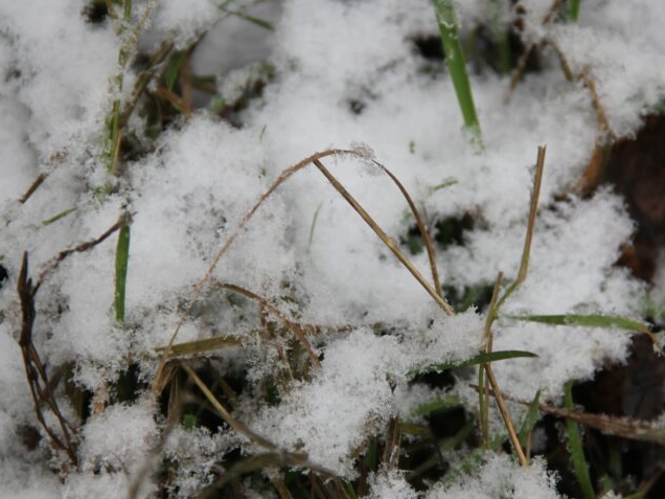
* **the green grass blade at pixel (x=588, y=320)–the dried stem at pixel (x=384, y=236) distance:** 2 inches
* **depth reading for the dried stem at pixel (x=384, y=236):** 8 inches
* **spatial distance pixel (x=329, y=363) to pixel (x=185, y=33):** 4 inches
* **depth at the green grass blade at pixel (x=588, y=320):** 8 inches
* **pixel (x=19, y=236) camera distance:** 8 inches
* **pixel (x=185, y=33) depth value:** 9 inches
